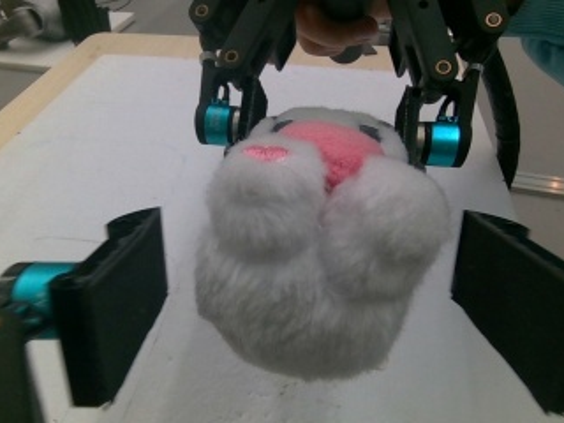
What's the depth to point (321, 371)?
about 7 cm
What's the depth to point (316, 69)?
about 51 cm
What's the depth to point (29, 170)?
about 37 cm
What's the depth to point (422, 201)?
about 7 cm
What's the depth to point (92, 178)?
about 36 cm
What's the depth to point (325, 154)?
about 8 cm
